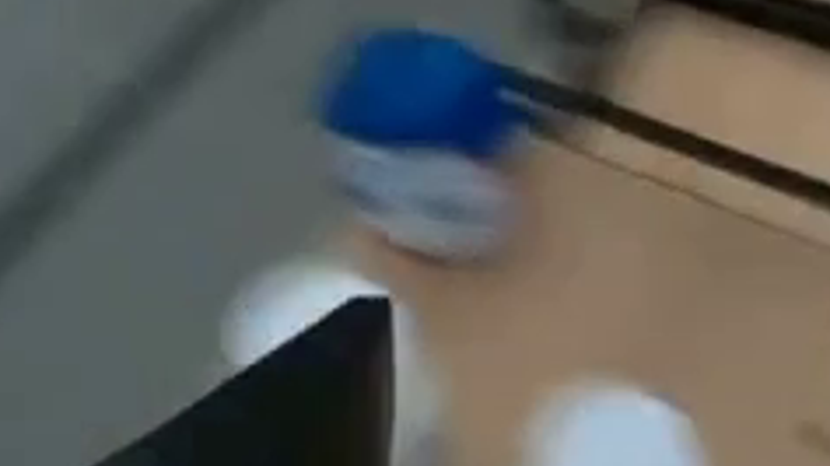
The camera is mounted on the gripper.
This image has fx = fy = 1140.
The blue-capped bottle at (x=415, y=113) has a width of 6cm.
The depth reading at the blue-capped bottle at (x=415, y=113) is 37cm.
